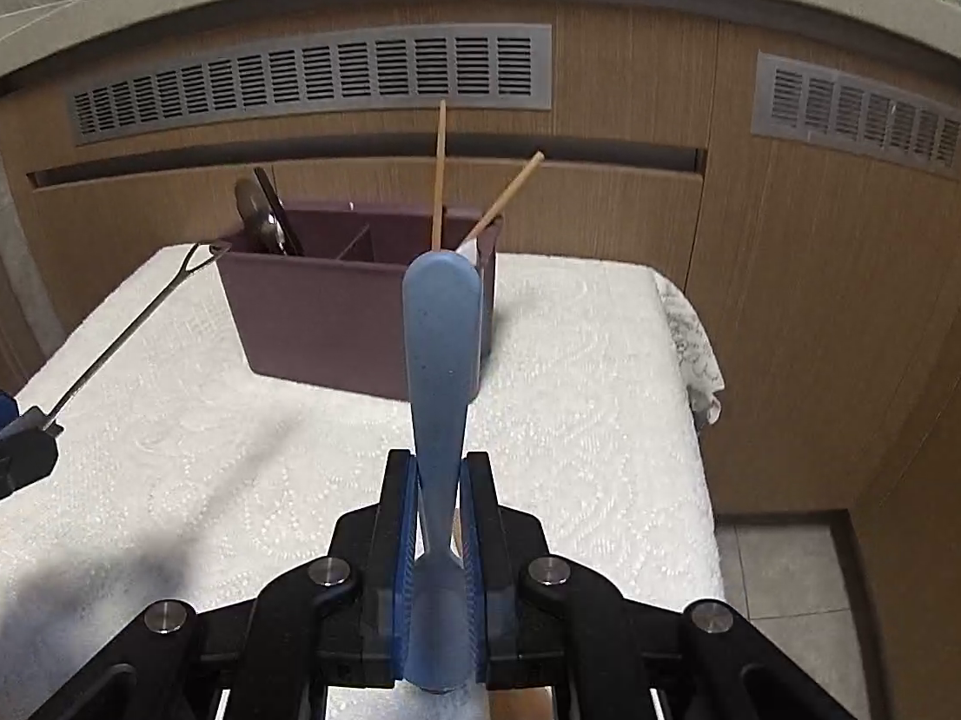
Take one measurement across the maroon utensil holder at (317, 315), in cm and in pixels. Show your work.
Actual span: about 13.2 cm
Opposite edges: (305, 382), (332, 202)
Apparent span = sqrt((332 - 305)^2 + (382 - 202)^2) = 182 px
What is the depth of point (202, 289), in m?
0.503
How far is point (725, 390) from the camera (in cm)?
58.2
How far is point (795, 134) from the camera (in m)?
0.401
